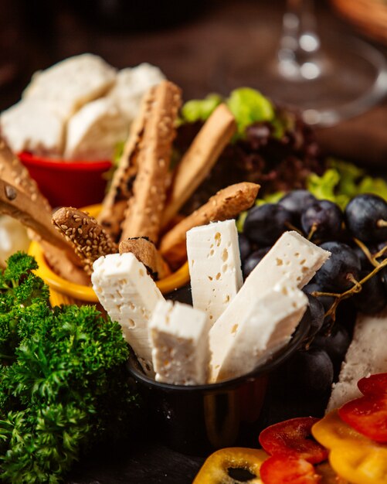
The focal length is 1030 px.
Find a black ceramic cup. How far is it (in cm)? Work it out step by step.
Location: (208, 404)
Opposite edges: (150, 424), (307, 330)
Apparent size = √((307 − 150)² + (424 − 330)²) = 183 px
True size ≈ 7.5 cm
Depth = focal length × true size / apparent size = 1030 × 7.5 / 183 = 42.2 cm
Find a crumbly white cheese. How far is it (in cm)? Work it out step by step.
Location: (263, 281)
Opposite edges: (211, 377), (308, 241)
Apparent size = √((308 − 211)² + (377 − 241)²) = 167 px
True size ≈ 6.6 cm
Depth = focal length × true size / apparent size = 1030 × 6.6 / 167 = 40.7 cm
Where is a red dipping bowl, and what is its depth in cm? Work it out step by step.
Location: (68, 179)
Opposite edges: (20, 160), (105, 188)
Apparent size = √((105 − 20)² + (188 − 160)²) = 89 px
True size ≈ 5.2 cm
Depth = focal length × true size / apparent size = 1030 × 5.2 / 89 = 60.2 cm
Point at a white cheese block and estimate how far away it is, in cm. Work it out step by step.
Location: (128, 299)
Opposite edges: (111, 254), (153, 375)
Apparent size = √((153 − 111)² + (375 − 254)²) = 128 px
True size ≈ 5.0 cm
Depth = focal length × true size / apparent size = 1030 × 5.0 / 128 = 40.2 cm
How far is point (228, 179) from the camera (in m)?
0.576
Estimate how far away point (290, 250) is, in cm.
40.8
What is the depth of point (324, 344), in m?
0.464
